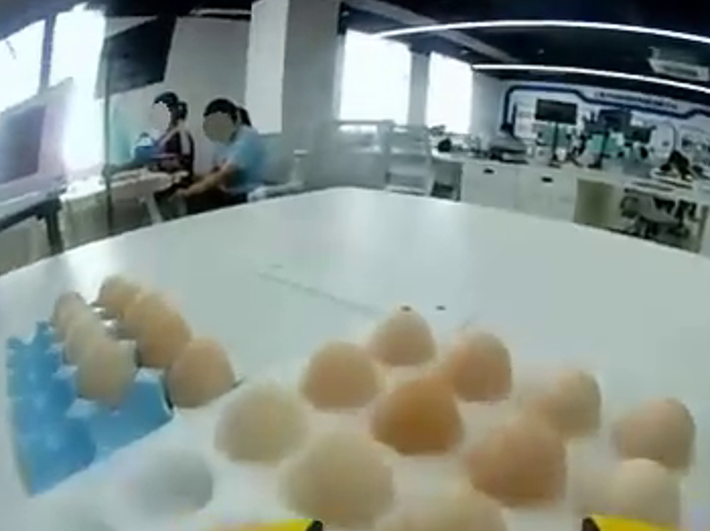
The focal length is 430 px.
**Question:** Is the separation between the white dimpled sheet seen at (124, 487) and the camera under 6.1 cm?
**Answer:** no

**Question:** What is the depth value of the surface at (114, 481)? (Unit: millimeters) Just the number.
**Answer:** 150

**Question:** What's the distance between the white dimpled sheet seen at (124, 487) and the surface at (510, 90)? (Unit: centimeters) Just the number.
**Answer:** 687.5

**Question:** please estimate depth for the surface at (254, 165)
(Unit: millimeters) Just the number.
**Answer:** 2384

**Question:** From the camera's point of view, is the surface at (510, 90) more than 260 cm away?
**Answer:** yes

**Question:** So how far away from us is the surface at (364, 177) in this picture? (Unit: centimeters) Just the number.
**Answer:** 217.6

